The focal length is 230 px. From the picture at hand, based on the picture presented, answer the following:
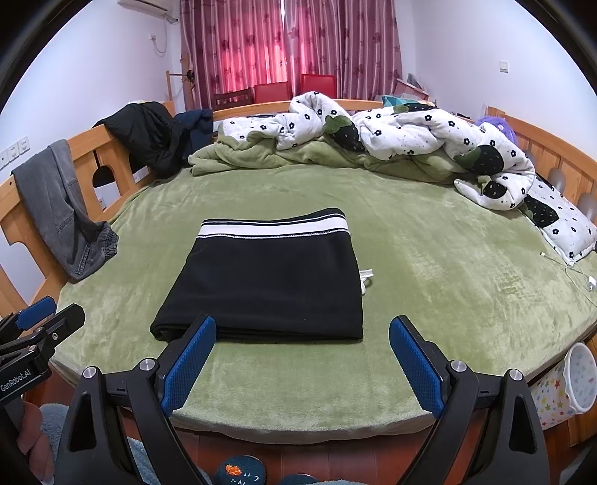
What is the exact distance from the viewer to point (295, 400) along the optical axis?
0.249 metres

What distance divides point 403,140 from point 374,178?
17.8cm

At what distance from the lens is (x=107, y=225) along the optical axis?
0.553 metres

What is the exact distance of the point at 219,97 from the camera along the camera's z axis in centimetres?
193.7

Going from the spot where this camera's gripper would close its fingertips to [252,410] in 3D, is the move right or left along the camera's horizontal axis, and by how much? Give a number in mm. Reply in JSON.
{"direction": "left", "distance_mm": 66}

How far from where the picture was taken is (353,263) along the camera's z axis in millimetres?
369

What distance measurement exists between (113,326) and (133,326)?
55 millimetres

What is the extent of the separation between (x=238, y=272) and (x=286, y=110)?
0.979m

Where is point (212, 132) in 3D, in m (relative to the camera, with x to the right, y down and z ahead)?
(-0.485, -0.649, 1.033)

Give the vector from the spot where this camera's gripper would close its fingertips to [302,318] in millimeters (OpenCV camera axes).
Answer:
(-2, 54, 187)

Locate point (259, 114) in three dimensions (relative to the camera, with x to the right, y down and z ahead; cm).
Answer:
(-22.7, -72.2, 101.6)

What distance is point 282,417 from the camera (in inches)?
9.14

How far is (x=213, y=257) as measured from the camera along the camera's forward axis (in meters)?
0.416

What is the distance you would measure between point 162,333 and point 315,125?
855mm

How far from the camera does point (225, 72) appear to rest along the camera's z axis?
69.90 inches

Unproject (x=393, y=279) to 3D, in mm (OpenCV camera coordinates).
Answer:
(167, 47, 401)

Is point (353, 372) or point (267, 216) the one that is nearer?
point (353, 372)

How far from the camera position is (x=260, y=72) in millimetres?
1826

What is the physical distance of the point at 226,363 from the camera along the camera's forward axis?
11.36 inches

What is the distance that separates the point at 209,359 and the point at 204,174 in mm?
855

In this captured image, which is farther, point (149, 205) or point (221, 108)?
point (221, 108)

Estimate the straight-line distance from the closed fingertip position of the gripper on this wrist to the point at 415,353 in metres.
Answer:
0.066

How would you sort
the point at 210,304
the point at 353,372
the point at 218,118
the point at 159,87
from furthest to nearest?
1. the point at 159,87
2. the point at 218,118
3. the point at 210,304
4. the point at 353,372

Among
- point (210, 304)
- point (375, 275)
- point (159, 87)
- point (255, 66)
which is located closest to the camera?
point (210, 304)

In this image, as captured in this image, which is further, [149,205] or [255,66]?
[255,66]

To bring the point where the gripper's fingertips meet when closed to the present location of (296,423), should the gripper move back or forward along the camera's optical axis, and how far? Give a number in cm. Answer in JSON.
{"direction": "forward", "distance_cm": 9.7}
